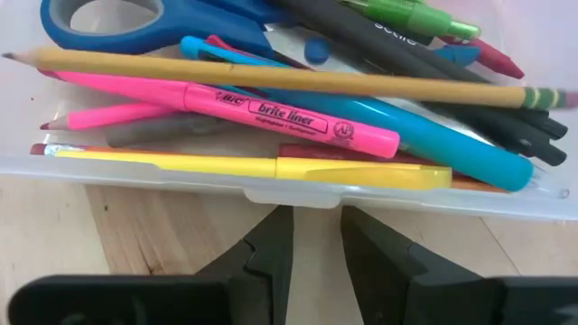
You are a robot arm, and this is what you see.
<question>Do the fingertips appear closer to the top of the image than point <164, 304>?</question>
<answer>Yes.</answer>
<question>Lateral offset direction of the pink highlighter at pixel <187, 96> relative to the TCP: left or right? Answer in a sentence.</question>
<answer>It's left for the pink highlighter at pixel <187, 96>.</answer>
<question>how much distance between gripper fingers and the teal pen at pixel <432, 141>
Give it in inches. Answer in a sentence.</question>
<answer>Distance is 2 inches.</answer>
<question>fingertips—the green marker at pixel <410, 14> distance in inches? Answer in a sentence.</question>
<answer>That's about 3 inches.</answer>
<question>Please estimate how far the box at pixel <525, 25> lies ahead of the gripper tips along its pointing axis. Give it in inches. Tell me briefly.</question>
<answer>The box: 2 inches.</answer>
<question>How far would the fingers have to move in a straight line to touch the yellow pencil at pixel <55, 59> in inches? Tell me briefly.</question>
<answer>4 inches from the fingertips.</answer>
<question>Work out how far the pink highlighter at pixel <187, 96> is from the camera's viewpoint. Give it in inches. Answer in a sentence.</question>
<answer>It's 4 inches away.</answer>
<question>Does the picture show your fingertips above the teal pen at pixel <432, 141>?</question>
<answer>No.</answer>
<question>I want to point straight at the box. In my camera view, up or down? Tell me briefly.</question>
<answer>Needs to go up.</answer>
